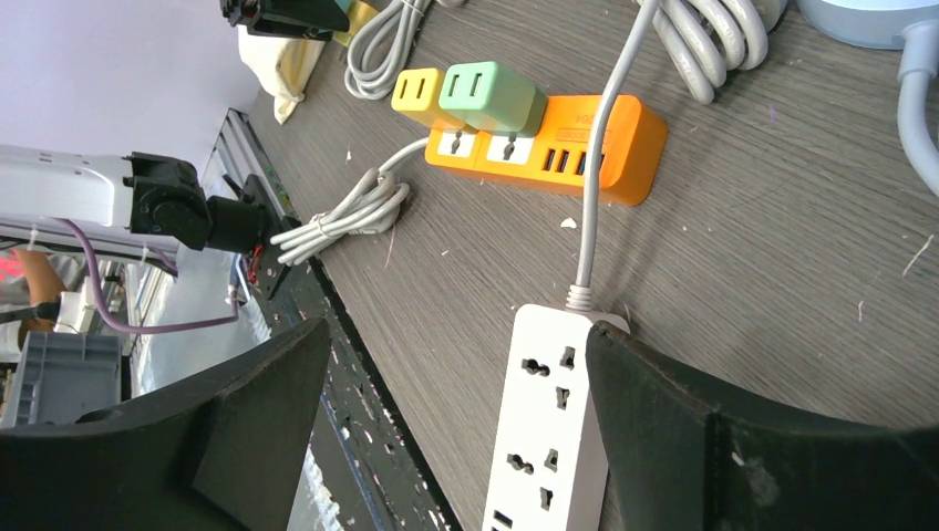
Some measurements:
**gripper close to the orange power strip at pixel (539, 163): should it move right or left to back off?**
Left

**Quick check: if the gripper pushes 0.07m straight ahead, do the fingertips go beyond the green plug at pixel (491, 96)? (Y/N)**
N

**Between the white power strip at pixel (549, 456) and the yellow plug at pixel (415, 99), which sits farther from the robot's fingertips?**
The yellow plug

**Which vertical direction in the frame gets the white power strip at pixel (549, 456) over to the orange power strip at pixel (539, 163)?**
Up

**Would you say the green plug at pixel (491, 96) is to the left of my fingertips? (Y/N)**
N

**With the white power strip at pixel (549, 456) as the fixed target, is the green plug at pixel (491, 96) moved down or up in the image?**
Down

